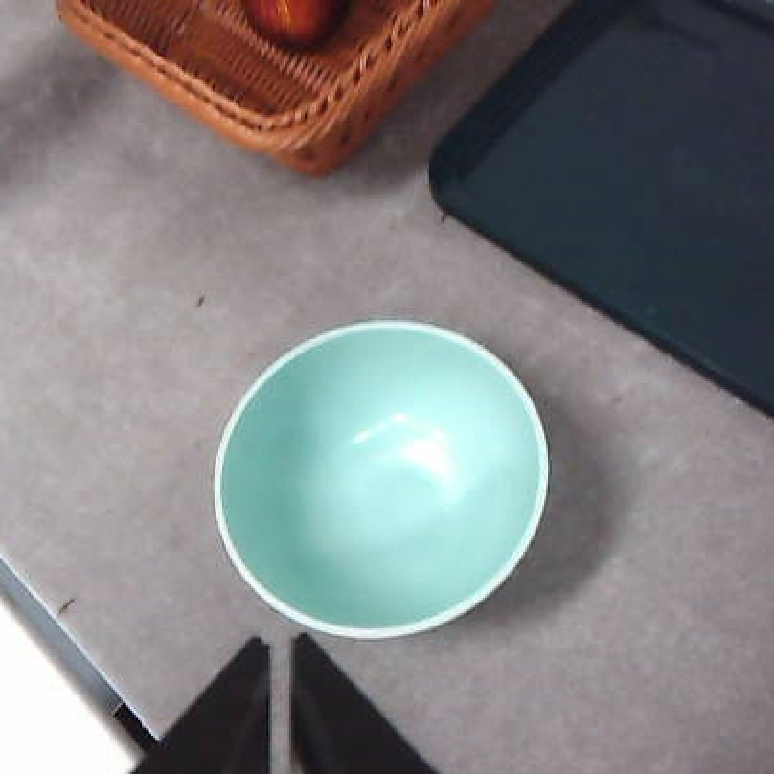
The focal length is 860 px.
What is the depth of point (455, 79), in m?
0.431
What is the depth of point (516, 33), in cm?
43.0
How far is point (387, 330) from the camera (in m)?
0.328
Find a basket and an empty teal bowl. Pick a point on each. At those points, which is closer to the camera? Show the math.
Basket: pixel (280, 87), depth ≈ 45.3 cm
Empty teal bowl: pixel (384, 476), depth ≈ 36.3 cm
Comparison: 36.3 < 45.3
Closer: empty teal bowl
